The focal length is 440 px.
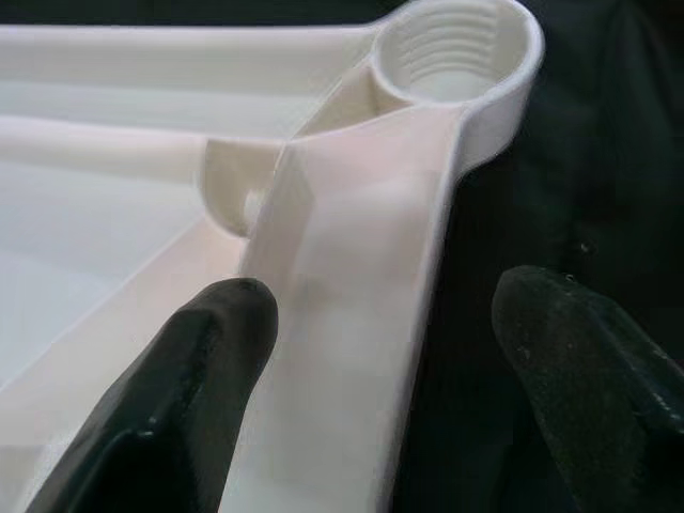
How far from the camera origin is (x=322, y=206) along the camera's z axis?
14.4 cm

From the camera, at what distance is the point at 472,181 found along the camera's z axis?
0.505 feet

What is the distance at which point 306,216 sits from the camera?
0.471ft

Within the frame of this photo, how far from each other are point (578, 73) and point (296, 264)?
0.129 m

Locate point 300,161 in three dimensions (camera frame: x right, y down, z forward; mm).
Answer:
(-14, -31, 143)

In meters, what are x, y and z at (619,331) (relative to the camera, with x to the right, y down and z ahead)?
(0.043, 0.012, 0.067)

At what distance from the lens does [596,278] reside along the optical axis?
0.428 feet

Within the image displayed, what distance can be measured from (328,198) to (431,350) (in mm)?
58

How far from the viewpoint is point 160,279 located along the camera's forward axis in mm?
145

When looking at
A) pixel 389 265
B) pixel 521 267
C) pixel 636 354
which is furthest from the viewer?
pixel 389 265

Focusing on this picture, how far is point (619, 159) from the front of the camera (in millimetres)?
146

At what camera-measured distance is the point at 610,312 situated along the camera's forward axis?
0.233 feet

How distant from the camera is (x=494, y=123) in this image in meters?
0.139

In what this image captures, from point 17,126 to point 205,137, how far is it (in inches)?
3.85

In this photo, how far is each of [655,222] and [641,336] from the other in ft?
0.291

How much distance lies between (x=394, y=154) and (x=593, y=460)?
0.097 m

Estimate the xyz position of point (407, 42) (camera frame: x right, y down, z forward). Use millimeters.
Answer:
(22, -74, 150)

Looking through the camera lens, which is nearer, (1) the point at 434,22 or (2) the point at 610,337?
(2) the point at 610,337

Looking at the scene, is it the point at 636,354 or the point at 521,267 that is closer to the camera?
the point at 636,354

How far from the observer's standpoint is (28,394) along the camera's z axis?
0.451ft

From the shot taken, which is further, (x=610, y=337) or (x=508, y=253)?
(x=508, y=253)

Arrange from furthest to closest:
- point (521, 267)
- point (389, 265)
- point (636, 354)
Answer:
point (389, 265) → point (521, 267) → point (636, 354)

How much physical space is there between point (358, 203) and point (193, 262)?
58 millimetres
